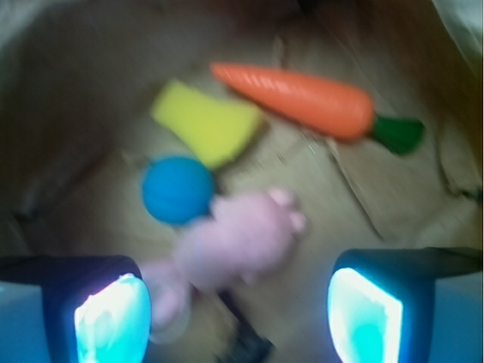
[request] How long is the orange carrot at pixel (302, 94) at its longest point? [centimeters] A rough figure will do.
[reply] Roughly 13 cm.
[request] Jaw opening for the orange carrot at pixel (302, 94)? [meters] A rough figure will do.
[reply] Roughly 0.03 m.
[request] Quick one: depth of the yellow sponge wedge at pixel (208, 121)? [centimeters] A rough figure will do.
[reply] Roughly 14 cm.
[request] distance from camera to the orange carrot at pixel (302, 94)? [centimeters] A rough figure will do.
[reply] Roughly 14 cm.
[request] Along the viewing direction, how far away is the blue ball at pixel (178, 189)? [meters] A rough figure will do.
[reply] Roughly 0.13 m.
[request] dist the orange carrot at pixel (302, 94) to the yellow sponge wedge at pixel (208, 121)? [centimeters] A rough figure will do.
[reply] Roughly 5 cm.
